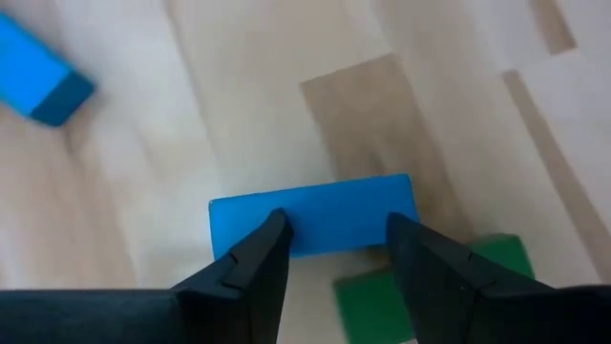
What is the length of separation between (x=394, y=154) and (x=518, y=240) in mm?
56

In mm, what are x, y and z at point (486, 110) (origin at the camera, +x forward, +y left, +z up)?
(136, -79, 29)

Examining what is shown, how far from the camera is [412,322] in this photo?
86mm

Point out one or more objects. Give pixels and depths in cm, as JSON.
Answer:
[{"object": "blue bar block", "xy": [315, 212], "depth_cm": 10.9}, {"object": "green block", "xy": [509, 252], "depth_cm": 11.3}]

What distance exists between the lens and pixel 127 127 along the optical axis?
0.125 metres

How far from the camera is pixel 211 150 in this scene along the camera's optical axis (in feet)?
0.413

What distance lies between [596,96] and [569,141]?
27 millimetres

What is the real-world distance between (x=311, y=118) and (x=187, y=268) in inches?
3.05

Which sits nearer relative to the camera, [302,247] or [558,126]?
[302,247]

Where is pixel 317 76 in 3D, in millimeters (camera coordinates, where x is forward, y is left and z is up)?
(133, -4, 42)

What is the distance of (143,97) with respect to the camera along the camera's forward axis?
127 millimetres

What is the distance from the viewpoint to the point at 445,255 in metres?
0.072

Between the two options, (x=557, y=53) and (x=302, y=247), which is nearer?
(x=302, y=247)

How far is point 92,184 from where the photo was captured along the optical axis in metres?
0.121

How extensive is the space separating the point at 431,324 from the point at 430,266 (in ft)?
0.046

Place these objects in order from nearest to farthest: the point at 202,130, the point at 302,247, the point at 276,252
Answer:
the point at 276,252, the point at 302,247, the point at 202,130

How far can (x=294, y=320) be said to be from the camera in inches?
4.67

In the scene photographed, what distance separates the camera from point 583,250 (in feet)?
0.425
